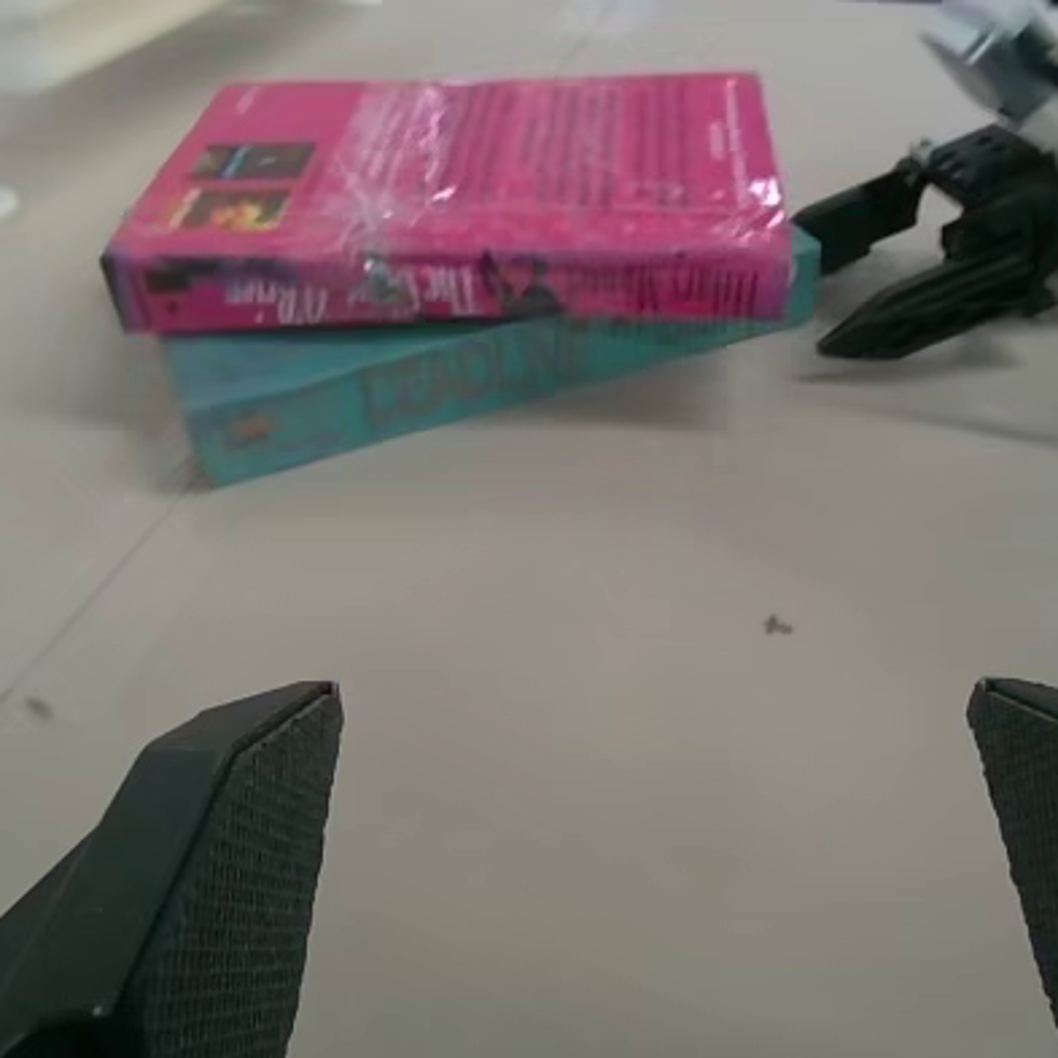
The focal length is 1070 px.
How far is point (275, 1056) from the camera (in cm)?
8.0
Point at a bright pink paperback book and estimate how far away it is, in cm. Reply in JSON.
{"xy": [319, 203], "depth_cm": 36.6}
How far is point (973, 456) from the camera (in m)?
0.351
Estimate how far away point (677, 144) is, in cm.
39.0
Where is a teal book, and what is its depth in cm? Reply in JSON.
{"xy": [275, 402], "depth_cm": 34.3}
